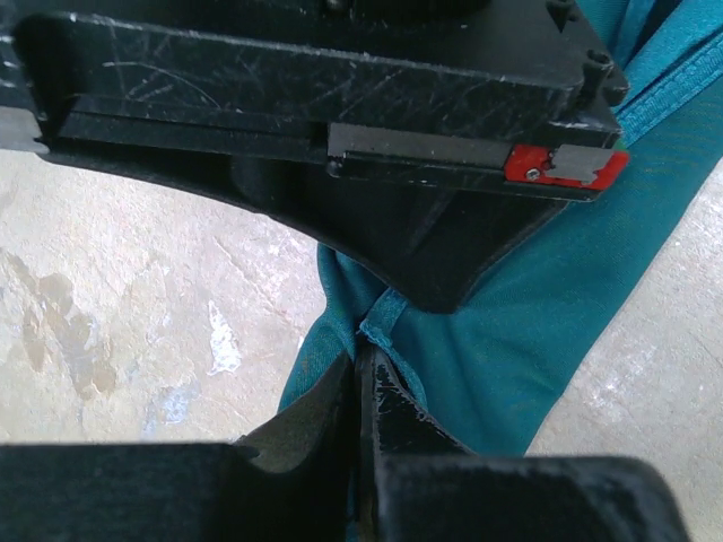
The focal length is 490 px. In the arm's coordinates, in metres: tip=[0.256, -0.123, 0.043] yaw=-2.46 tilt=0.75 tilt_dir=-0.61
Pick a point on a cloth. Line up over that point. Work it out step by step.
Cloth: at (486, 358)
Spot straight below the gripper: (374, 347)
Gap right in the picture ≈ 0.035 m
Gap up in the picture ≈ -0.005 m
Picture right, in the arm's axes = (cos(yaw), sin(yaw)) = (cos(-2.46), sin(-2.46)) = (-0.777, -0.630)
Picture up, in the arm's axes = (-sin(yaw), cos(yaw)) = (0.630, -0.777)
Move = gap right × picture right + gap up × picture up = 0.035 × (-0.777, -0.630) + (-0.005) × (0.630, -0.777) = (-0.030, -0.018) m
New position = tip + move = (0.256, -0.123) + (-0.030, -0.018) = (0.226, -0.141) m
Distance to move = √((-0.030)² + (-0.018)²) = 0.035 m
Lined up before the move (within 0.02 m)? 0.035 ≥ 0.02, so no
